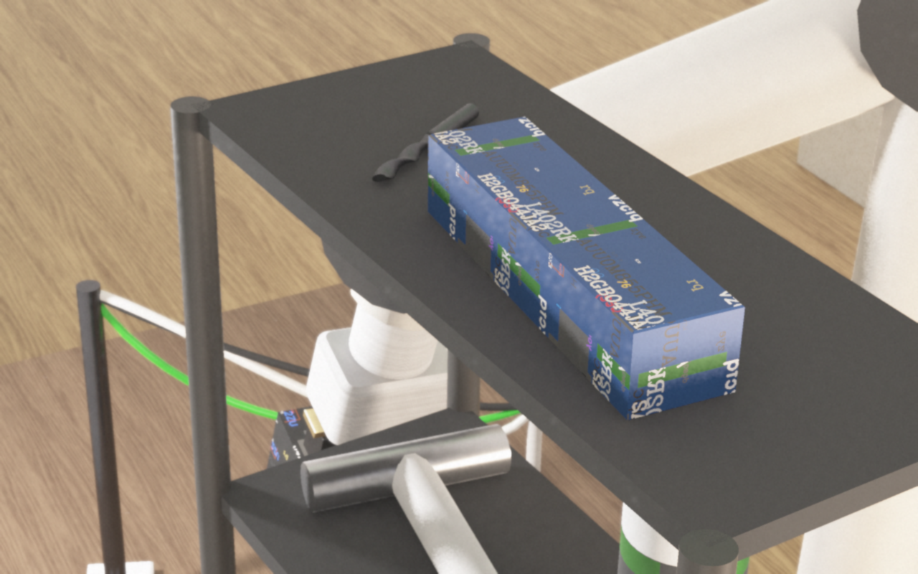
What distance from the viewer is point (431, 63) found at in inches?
36.88

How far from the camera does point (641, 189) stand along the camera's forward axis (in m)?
0.822

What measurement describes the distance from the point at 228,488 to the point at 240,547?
2.339 ft

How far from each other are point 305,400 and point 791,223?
7.345ft

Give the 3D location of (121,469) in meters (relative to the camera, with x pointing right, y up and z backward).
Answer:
(-0.325, -0.176, -1.795)

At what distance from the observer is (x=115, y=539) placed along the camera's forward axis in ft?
5.155

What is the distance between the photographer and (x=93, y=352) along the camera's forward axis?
1.476 m

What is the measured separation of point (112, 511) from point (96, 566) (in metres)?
0.111

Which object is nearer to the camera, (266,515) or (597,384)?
(597,384)

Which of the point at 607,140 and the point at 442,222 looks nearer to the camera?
the point at 442,222

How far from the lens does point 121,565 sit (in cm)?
158.8

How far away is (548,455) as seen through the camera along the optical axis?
1.827 meters

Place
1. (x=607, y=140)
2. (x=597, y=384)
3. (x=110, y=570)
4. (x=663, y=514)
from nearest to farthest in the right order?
(x=663, y=514), (x=597, y=384), (x=607, y=140), (x=110, y=570)

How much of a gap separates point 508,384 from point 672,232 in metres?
0.134

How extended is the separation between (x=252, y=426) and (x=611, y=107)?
93.5 centimetres

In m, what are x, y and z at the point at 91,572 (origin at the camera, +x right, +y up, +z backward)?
(-0.323, -0.251, -1.637)

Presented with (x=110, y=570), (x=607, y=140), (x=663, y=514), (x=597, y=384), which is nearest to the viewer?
(x=663, y=514)

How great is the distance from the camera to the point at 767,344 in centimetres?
71.1

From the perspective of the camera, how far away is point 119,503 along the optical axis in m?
1.559

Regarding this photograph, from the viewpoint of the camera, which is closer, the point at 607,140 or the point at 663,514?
the point at 663,514

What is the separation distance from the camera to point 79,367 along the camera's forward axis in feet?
6.393

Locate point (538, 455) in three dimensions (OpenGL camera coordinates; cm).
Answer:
(6.8, -14.2, -157.5)

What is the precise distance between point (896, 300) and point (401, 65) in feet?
0.955
